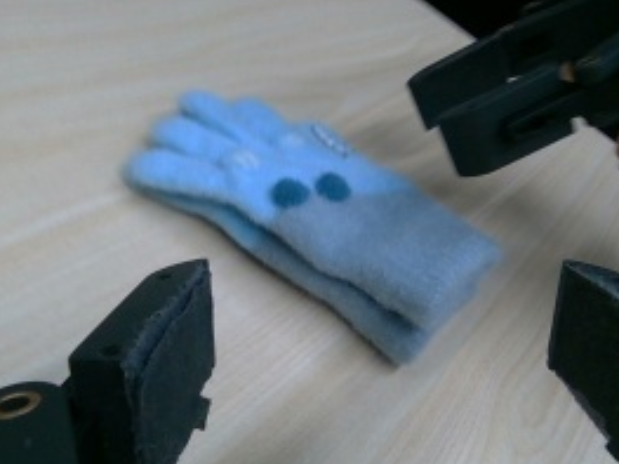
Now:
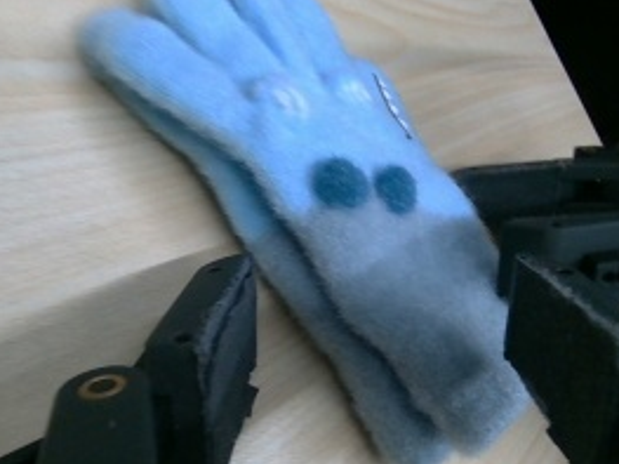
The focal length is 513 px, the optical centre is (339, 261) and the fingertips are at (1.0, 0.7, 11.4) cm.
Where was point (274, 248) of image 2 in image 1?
[265, 246]
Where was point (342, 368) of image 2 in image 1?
[335, 305]
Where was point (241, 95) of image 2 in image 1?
[216, 168]
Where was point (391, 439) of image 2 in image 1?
[384, 339]
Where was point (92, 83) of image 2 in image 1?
[138, 195]
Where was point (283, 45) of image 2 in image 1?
[236, 133]
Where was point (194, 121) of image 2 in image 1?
[194, 192]
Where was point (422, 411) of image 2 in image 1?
[391, 310]
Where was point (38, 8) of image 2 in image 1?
[100, 167]
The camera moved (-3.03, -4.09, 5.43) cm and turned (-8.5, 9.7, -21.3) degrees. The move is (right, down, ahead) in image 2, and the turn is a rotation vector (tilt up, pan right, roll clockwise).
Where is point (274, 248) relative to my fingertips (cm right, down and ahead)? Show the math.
In image 1: (265, 246)
Lens distortion: small
Without the rotation = (265, 246) rotated by (8.5, -9.7, 21.3) degrees = (199, 124)
Shift in y = 124 - 248 = -124 px
Pixels from centre = 124 - 261 = -137 px
Depth = (focal length * move down - pixels from centre * move ahead) / shift = (513 * (-4.09) - (-137) * 5.43) / (-124) = (-2098.17 - (-743.91)) / (-124) = -1354.26 / (-124) = 10.9 cm
Right of the camera = (x - centre x) * depth / focal length = (274 - 339) * 10.9 / 513 = -1.4 cm
Down from the camera = (y - centre y) * depth / focal length = (248 - 261) * 10.9 / 513 = -0.3 cm
From the fingertips = (right, down, depth) - fingertips = (-1.4, -0.3, 10.9) - (1.0, 0.7, 11.4) = (-2.4, -1.0, -0.5) cm
Between the fingers? maybe
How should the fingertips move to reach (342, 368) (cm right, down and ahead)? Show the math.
In image 1: (335, 305)
Lens distortion: small
Without the rotation = (335, 305) rotated by (8.5, -9.7, 21.3) degrees = (247, 210)
Shift in y = 210 - 368 = -158 px
Pixels from centre = 210 - 261 = -51 px
Depth = (focal length * move down - pixels from centre * move ahead) / shift = (513 * (-4.09) - (-51) * 5.43) / (-158) = (-2098.17 - (-276.93)) / (-158) = -1821.24 / (-158) = 11.5 cm
Right of the camera = (x - centre x) * depth / focal length = (342 - 339) * 11.5 / 513 = 0.1 cm
Down from the camera = (y - centre y) * depth / focal length = (368 - 261) * 11.5 / 513 = 2.4 cm
From the fingertips = (right, down, depth) - fingertips = (0.1, 2.4, 11.5) - (1.0, 0.7, 11.4) = (-0.9, 1.7, 0.1) cm
Between the fingers? maybe
